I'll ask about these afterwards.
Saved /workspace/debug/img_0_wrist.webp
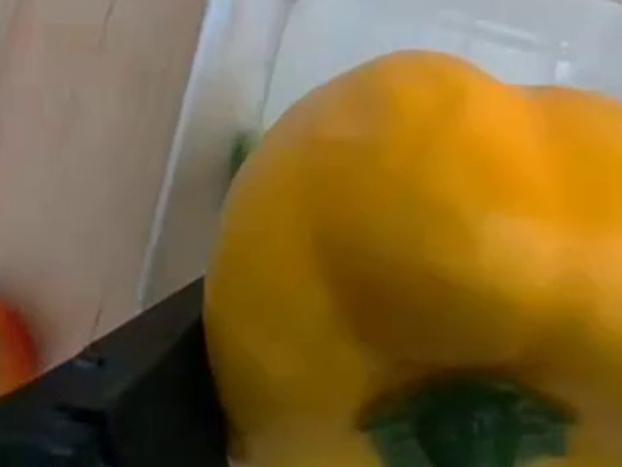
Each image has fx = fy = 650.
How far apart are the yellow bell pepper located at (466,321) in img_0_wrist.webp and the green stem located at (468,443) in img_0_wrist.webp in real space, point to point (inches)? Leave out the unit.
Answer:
0.6
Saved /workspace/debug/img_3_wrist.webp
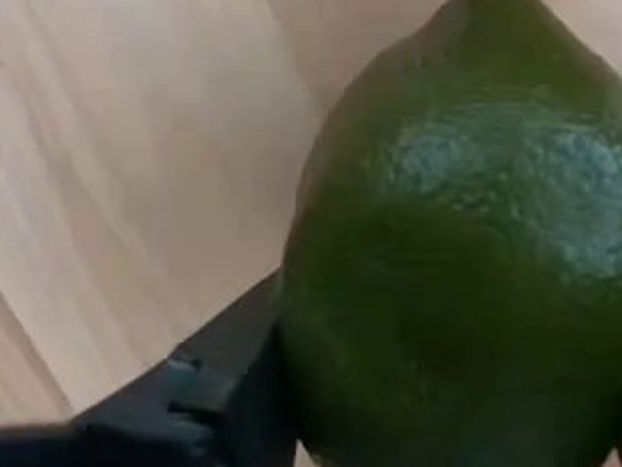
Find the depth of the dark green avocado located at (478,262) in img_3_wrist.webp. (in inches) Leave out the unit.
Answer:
2.7
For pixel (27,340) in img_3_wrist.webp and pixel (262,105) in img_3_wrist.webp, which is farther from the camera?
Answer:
pixel (27,340) in img_3_wrist.webp
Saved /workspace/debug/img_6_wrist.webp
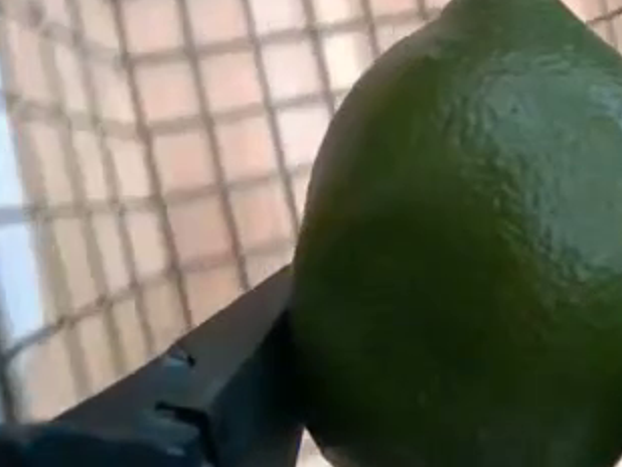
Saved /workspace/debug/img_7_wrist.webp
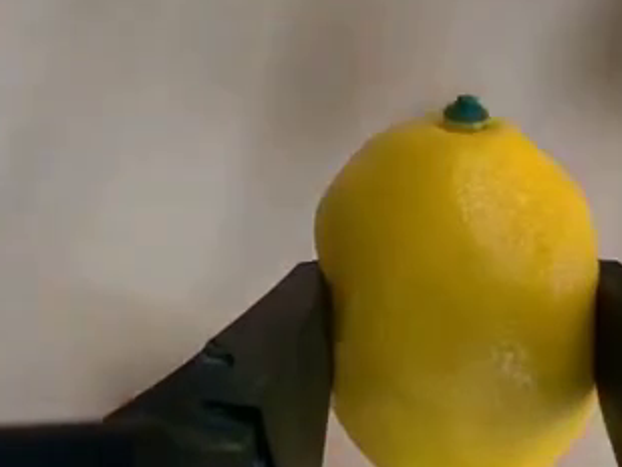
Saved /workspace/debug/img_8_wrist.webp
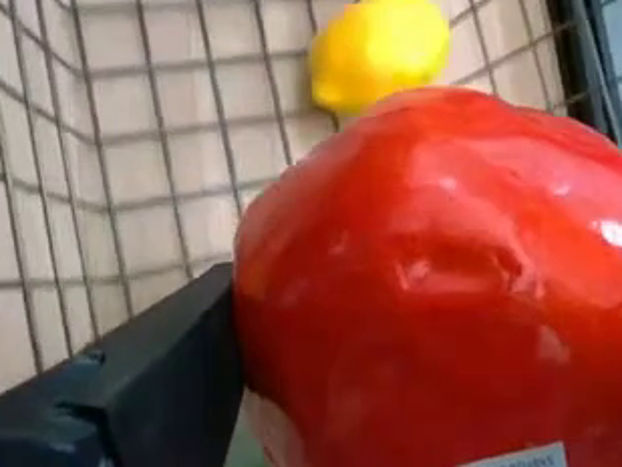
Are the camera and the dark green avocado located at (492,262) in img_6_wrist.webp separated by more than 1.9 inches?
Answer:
yes
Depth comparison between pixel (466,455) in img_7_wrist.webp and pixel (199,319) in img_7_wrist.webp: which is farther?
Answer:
pixel (199,319) in img_7_wrist.webp
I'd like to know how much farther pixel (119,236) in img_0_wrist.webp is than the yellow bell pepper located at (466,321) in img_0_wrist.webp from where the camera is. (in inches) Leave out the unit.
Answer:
4.2
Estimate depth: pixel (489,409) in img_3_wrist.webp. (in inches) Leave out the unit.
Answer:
2.8
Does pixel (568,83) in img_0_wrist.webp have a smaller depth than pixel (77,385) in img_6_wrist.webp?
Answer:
yes
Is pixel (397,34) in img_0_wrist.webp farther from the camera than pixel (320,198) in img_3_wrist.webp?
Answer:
yes
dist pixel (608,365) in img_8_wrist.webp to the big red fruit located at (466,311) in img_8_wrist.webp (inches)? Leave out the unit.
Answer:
0.8
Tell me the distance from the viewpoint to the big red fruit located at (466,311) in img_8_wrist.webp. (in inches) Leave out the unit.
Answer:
3.2
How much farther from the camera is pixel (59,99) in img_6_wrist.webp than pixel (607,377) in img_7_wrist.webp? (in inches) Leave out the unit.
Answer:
6.9
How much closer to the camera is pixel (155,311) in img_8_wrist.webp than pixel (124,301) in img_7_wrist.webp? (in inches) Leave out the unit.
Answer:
6.1
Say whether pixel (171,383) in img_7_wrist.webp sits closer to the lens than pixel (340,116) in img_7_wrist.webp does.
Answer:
yes
